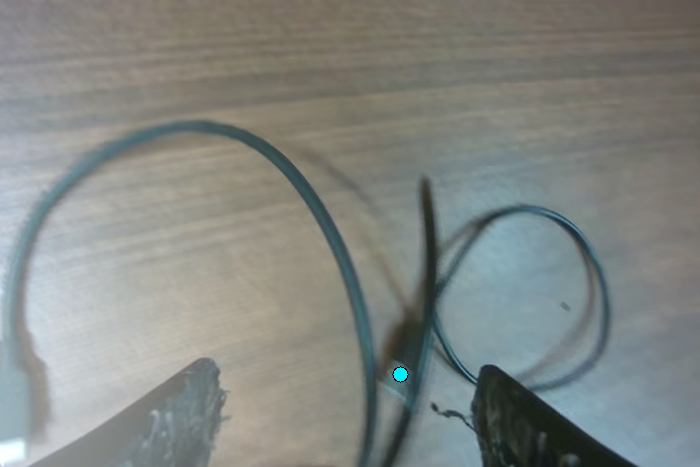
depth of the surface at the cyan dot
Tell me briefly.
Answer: Roughly 0.193 m from the viewpoint.
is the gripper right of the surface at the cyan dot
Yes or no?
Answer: no
